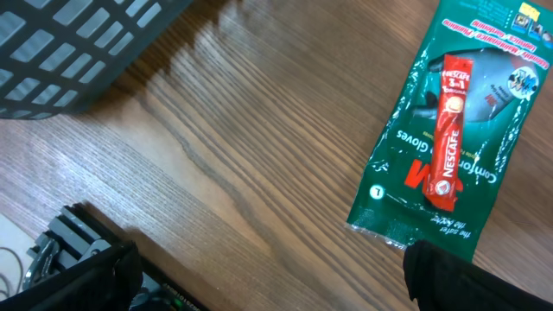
What's the depth of the surface at 79,188 in this frame? (Unit: cm) Format: JSON
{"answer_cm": 29.6}
The surface at 498,287 is how far from the camera? (Unit: cm) Format: JSON
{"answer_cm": 6.3}
how far away is the surface at 243,88 from the camera in this shot
(Unit: cm) Format: JSON
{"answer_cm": 30.2}
Tell me how far into the scene the surface at 319,132 sits, measured from the camera. (Unit: cm) Format: JSON
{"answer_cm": 30.0}
Work out how far the surface at 333,77 is from the surface at 59,136. (Unit: cm) Format: JSON
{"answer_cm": 30.3}
Find the distance between the surface at 59,136 and the camera. (Unit: cm) Format: JSON
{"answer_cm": 29.8}
depth from camera for the surface at 333,77
(Unit: cm) Format: JSON
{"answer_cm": 30.3}
